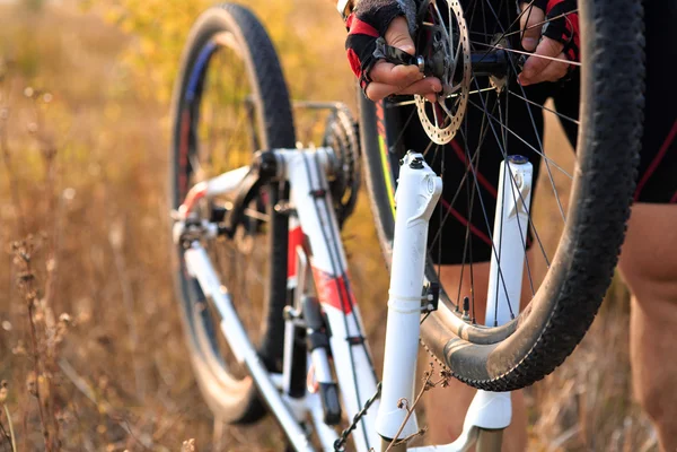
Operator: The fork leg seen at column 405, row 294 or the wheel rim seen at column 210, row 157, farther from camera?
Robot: wheel rim
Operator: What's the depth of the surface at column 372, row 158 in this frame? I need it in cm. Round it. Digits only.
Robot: 159
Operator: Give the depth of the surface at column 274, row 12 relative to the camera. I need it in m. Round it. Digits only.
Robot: 2.61
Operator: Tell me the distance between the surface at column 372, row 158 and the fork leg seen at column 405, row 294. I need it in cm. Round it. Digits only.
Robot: 33
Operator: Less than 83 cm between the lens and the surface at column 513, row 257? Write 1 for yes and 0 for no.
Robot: 0
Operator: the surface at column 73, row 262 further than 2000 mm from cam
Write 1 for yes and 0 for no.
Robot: 1
